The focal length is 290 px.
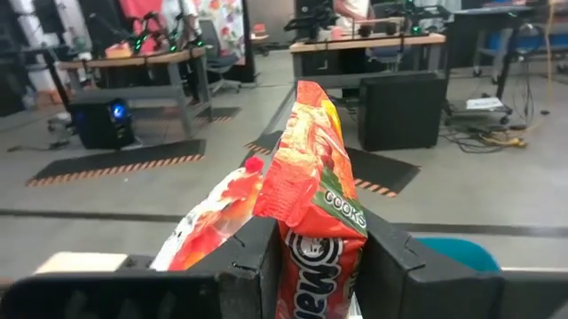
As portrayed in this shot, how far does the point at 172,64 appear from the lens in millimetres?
2596

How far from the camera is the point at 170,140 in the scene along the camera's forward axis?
288.1 cm

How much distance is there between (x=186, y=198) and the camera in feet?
6.273

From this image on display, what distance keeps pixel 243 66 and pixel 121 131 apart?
90.14 inches

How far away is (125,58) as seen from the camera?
253.4 cm

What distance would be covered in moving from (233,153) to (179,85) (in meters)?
0.863

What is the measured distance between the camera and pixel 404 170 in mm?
2013

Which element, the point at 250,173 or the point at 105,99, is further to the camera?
the point at 105,99

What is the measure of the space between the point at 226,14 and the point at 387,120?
314.7 centimetres

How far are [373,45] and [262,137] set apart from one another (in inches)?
48.91

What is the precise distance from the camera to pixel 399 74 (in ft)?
7.194

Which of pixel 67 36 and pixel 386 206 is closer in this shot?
pixel 386 206

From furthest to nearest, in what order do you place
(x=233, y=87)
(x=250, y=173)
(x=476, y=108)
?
1. (x=233, y=87)
2. (x=476, y=108)
3. (x=250, y=173)

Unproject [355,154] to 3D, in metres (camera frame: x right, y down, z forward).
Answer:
(0.549, -0.061, 2.299)

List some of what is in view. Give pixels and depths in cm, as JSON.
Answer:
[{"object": "orange-red noodle packet", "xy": [312, 212], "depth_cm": 7.8}]

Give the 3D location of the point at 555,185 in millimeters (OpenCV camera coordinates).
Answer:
(1617, 141, 1715)

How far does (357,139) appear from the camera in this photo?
254.9cm

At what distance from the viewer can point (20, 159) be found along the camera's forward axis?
2.750m
